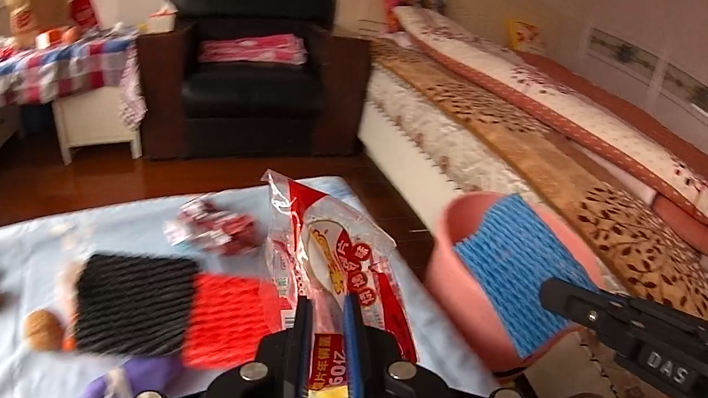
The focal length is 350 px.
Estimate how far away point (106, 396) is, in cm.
16.3
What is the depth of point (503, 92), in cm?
96.3
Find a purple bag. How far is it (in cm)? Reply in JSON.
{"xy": [124, 385], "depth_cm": 17.4}
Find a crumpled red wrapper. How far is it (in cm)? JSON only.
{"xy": [219, 232], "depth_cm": 30.2}
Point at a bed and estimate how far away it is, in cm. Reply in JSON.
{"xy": [550, 139], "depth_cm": 75.1}
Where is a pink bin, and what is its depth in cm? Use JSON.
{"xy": [460, 296], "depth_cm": 31.6}
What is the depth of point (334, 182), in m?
0.432
